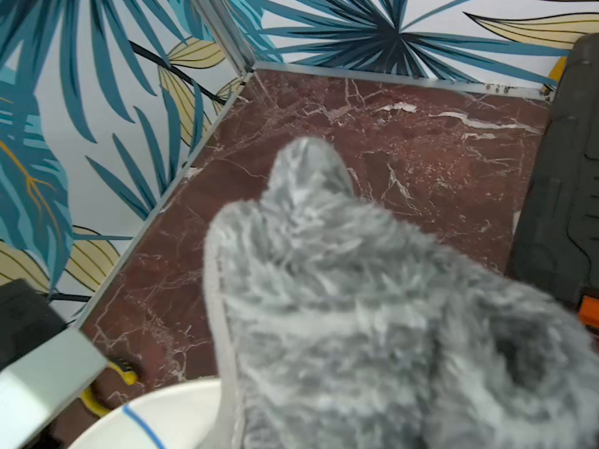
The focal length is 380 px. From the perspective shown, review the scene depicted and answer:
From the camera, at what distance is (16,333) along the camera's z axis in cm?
14.5

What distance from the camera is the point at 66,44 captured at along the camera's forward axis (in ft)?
1.69

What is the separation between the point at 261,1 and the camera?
589 mm

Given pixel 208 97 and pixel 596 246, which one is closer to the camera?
pixel 596 246

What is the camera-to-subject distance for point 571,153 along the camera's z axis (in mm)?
301

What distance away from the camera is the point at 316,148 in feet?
0.26

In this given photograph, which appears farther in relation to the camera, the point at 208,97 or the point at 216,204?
the point at 208,97

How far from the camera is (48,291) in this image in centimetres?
58.3

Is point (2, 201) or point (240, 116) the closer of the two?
point (2, 201)

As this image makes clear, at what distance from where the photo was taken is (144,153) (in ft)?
2.09

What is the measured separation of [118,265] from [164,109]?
236 mm

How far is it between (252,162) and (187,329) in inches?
8.94

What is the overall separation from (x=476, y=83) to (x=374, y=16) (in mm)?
161

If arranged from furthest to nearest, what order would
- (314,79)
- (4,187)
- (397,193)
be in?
(314,79) > (4,187) > (397,193)

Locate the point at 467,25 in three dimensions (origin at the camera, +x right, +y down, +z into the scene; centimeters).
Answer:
(20.4, -22.4, 43.7)

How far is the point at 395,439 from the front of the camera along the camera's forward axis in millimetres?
65

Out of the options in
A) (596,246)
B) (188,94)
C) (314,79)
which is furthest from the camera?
(188,94)

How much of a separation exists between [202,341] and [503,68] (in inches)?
18.82

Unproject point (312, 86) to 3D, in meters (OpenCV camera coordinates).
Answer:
(0.024, -0.201, 0.596)

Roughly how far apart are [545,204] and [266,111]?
0.43m

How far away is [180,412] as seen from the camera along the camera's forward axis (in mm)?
135

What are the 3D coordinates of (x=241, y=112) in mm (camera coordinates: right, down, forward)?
(-89, -169, 632)

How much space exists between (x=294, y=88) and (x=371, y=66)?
0.12 m
